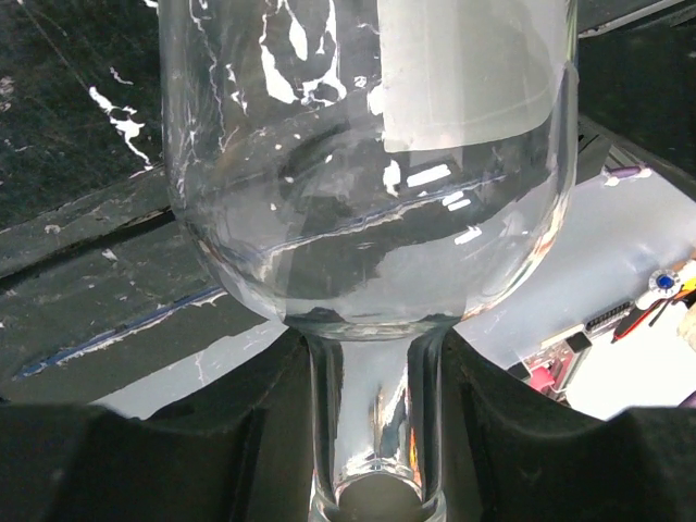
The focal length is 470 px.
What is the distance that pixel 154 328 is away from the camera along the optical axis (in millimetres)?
312

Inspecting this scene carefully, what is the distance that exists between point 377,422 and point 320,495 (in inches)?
0.94

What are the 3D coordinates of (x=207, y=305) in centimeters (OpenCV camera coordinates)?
(-9.1, 2.9, 31.4)

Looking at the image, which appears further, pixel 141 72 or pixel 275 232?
pixel 141 72

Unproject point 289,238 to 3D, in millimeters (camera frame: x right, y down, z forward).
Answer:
(-10, -4, 84)

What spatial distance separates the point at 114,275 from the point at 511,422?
0.852ft

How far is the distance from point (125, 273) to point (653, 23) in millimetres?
351

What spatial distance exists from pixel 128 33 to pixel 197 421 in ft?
0.559

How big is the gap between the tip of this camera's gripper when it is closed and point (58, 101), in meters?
0.153

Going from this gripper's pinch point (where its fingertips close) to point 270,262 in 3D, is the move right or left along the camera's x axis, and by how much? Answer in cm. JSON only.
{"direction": "left", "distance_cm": 2.3}

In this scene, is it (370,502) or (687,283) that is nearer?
(370,502)

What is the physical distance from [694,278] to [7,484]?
0.811 meters

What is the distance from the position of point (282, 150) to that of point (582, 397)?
0.922 meters

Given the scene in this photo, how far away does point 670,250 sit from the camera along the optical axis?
1.932ft

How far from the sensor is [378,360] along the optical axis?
10.3cm

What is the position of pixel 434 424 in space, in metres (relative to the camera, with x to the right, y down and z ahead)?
(0.020, 0.037, 0.104)

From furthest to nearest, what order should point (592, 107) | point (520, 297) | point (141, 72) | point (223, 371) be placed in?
1. point (520, 297)
2. point (223, 371)
3. point (141, 72)
4. point (592, 107)

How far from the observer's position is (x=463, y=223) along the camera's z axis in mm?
88

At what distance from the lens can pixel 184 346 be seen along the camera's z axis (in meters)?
0.337

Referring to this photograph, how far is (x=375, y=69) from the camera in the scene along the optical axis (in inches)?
3.03

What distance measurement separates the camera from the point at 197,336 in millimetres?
335

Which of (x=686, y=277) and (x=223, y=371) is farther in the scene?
(x=686, y=277)

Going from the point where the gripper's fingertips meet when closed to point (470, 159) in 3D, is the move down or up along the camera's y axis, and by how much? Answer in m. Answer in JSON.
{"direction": "up", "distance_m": 0.038}

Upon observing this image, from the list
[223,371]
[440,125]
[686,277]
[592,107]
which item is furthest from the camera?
[686,277]

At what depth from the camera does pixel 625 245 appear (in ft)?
1.684

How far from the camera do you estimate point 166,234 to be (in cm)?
26.5

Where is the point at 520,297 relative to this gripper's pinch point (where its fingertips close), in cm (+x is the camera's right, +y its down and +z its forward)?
(18.1, 2.1, 35.6)
